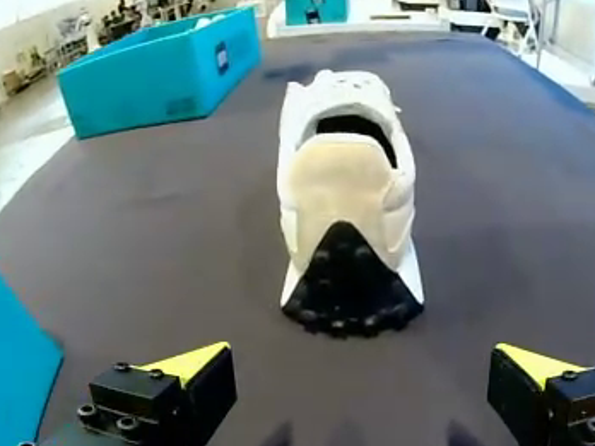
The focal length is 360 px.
nearest to cam (point [171, 81]|the sneaker @ [347, 197]) = sneaker @ [347, 197]
nearest to cam (point [106, 308]|point [175, 98]) = point [106, 308]
nearest to cam (point [91, 67]|point [380, 264]) = point [380, 264]
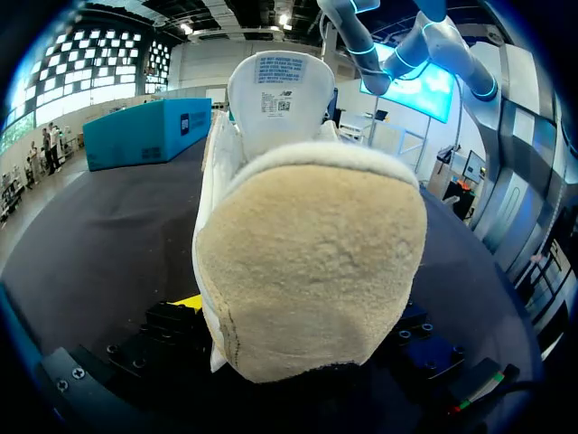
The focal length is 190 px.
nearest to cam (point [174, 89]|the tongue @ [272, 91]) = tongue @ [272, 91]
nearest to cam (point [377, 117]|point [220, 285]) = point [220, 285]
nearest to cam (point [442, 174]|point [338, 62]) = point [442, 174]
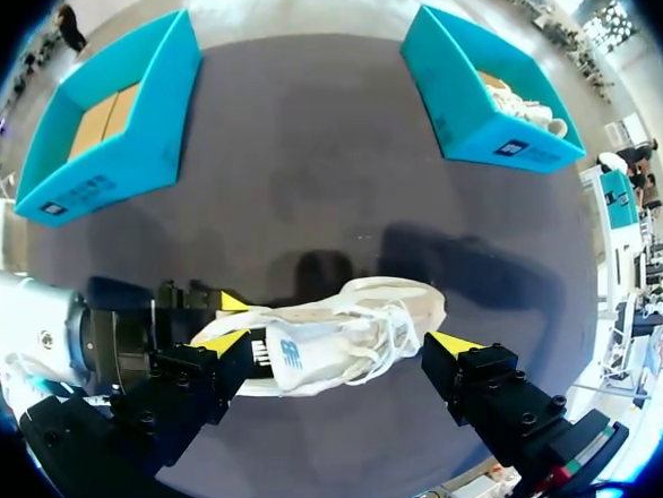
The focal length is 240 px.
nearest to cam (the shoe @ [335, 336]|point [420, 409]) = shoe @ [335, 336]
nearest to cam (point [467, 93]|point [444, 172]) = point [467, 93]
nearest to cam (point [372, 286]|point [401, 160]) = point [372, 286]
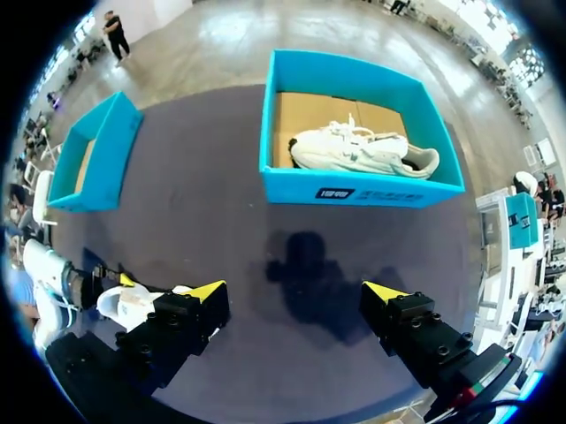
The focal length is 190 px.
nearest to cam (point [256, 137]|point [348, 195]) = point [348, 195]
nearest to cam (point [367, 340]|the box @ [354, 190]) = box @ [354, 190]
nearest to cam (point [286, 148]|point [297, 196]) = point [297, 196]
